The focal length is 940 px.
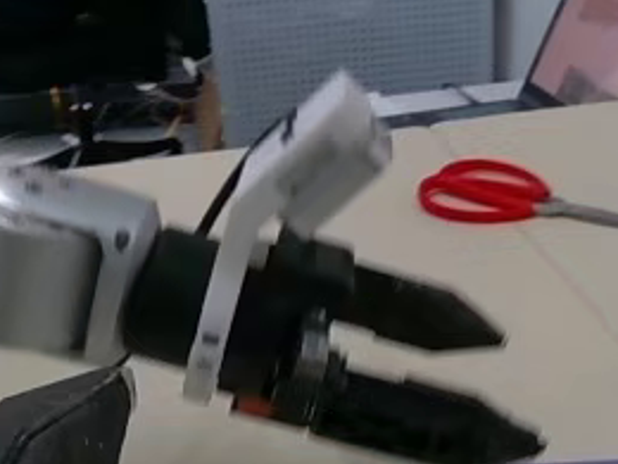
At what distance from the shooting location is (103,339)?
1.042 ft

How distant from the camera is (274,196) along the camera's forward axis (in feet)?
0.985

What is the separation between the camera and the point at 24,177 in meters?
0.315

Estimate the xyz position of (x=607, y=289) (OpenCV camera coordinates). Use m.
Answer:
(0.175, 0.034, 0.542)

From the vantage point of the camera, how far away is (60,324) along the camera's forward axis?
0.312 meters

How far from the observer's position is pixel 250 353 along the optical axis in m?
0.313

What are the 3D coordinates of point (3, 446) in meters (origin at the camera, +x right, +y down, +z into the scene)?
(-0.024, 0.017, 0.075)

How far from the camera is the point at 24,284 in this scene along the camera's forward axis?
11.91 inches

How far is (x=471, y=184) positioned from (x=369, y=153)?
40.0 centimetres

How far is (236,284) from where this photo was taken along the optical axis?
305 mm

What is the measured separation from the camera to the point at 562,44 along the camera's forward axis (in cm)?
126.6

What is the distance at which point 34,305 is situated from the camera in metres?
0.307

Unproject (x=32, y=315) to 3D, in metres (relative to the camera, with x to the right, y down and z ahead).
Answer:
(-0.089, 0.027, 0.308)
